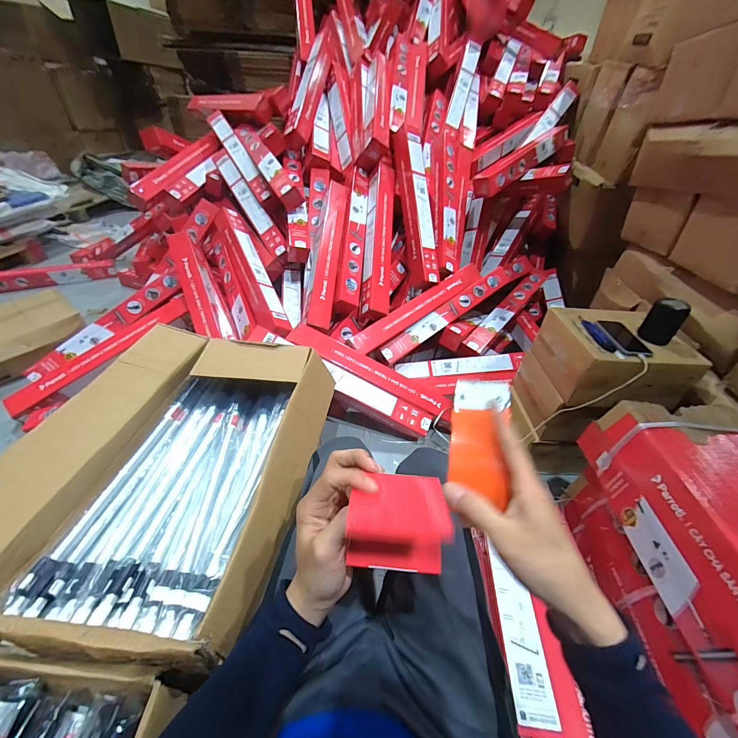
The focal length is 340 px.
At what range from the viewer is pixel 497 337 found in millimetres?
1595

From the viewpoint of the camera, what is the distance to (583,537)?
0.866m

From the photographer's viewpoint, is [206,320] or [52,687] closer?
[52,687]

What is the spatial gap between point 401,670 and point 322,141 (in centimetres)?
187.7

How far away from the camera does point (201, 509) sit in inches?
27.76

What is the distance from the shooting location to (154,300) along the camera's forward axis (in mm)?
1437

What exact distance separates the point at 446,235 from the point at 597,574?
128.4 centimetres

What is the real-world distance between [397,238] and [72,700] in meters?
1.739

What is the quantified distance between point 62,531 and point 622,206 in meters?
2.162

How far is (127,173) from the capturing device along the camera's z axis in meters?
1.739

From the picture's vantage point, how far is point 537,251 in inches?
82.54

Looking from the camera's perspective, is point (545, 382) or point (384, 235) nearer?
point (545, 382)

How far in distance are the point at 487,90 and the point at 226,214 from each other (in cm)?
161.4

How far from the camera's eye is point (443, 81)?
1813mm

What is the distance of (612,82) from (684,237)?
44.73 inches

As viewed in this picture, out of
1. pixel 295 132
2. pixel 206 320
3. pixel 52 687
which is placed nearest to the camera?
pixel 52 687

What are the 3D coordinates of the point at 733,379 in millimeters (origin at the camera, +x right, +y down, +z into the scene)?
(938, 27, 865)

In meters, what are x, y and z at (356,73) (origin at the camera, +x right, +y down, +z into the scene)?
(-0.068, -1.598, 1.817)

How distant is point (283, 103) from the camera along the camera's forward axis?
1.669m

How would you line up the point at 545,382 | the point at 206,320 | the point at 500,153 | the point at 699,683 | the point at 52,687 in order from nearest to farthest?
1. the point at 699,683
2. the point at 52,687
3. the point at 545,382
4. the point at 206,320
5. the point at 500,153

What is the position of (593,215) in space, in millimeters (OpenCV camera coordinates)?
(1120, -762, 1675)

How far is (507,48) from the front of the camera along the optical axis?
205.1 centimetres

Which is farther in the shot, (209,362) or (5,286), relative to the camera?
(5,286)
